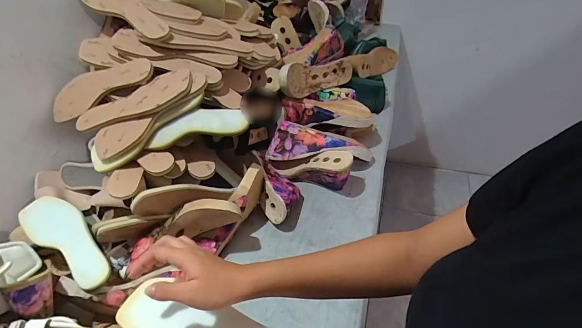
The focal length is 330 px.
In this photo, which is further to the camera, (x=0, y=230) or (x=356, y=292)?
(x=0, y=230)

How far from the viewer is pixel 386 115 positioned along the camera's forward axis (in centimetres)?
91.9

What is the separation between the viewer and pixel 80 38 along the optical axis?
75.9 cm

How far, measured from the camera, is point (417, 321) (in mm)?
416

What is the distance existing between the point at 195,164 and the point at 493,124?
1809mm

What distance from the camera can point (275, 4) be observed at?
3.111 feet

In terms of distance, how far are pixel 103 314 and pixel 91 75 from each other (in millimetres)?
470

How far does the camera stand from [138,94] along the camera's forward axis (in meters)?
0.63

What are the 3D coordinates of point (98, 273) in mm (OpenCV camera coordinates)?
(-314, 177, 531)

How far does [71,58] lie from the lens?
2.460 ft

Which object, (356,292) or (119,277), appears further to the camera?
(119,277)

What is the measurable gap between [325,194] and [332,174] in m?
0.07

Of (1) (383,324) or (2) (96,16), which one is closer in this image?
(1) (383,324)

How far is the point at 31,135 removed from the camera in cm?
68.5

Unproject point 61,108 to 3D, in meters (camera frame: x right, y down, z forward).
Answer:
(-0.482, -0.116, 0.686)

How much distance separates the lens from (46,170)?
711 millimetres

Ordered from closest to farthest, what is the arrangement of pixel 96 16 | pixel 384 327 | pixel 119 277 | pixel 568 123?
1. pixel 384 327
2. pixel 119 277
3. pixel 96 16
4. pixel 568 123

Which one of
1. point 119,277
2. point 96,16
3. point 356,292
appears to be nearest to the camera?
point 356,292

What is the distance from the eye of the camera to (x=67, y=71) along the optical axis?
0.75 meters

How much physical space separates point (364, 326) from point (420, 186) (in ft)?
4.12

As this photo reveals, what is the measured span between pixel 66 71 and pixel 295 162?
56.1cm

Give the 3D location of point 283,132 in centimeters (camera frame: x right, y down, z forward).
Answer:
(-1.7, -7.1, 74.4)

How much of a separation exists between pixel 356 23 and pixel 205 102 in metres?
0.76
